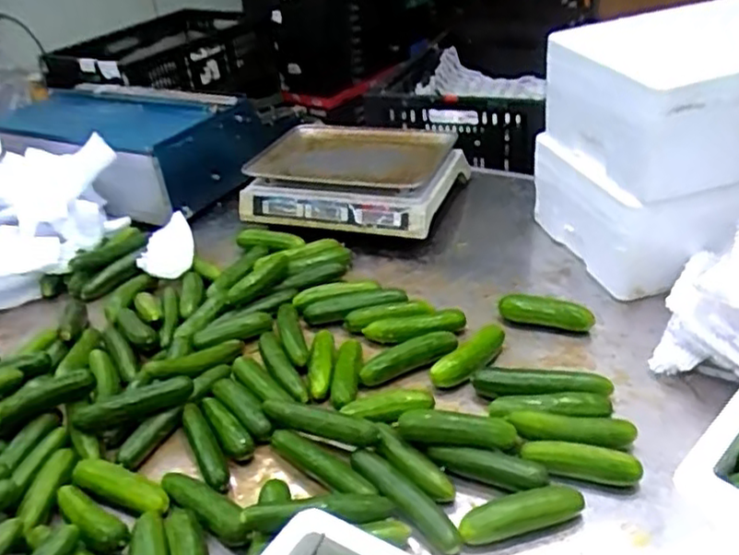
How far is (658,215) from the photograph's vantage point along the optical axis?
0.841m

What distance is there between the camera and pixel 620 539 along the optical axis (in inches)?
24.51

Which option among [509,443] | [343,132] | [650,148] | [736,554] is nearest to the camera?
[736,554]

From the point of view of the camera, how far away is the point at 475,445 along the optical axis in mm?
708

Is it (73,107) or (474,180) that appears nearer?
(474,180)

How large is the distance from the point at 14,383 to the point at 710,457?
2.589 ft

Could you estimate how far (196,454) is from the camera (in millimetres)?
758

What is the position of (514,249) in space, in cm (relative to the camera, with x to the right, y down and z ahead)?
(23.4, -4.5, 108.1)

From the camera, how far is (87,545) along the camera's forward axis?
637 mm

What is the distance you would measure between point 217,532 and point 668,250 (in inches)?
25.45

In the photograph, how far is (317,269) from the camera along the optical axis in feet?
3.438

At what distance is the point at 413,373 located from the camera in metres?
0.860

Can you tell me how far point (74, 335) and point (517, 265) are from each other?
2.184 ft

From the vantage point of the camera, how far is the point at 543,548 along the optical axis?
641mm

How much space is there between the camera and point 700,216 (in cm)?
84.5

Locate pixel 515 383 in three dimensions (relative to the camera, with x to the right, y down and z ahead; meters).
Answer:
(0.168, 0.123, 0.774)

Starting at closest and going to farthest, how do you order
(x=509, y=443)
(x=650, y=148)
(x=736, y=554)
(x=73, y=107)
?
1. (x=736, y=554)
2. (x=509, y=443)
3. (x=650, y=148)
4. (x=73, y=107)

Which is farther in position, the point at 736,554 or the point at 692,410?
the point at 692,410

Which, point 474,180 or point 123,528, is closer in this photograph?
point 123,528

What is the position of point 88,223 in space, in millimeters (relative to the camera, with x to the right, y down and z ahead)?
(-505, -97, 1209)

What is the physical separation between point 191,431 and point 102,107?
99.0 centimetres

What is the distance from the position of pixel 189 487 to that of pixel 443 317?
0.376 metres

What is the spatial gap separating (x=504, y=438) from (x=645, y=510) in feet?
0.487
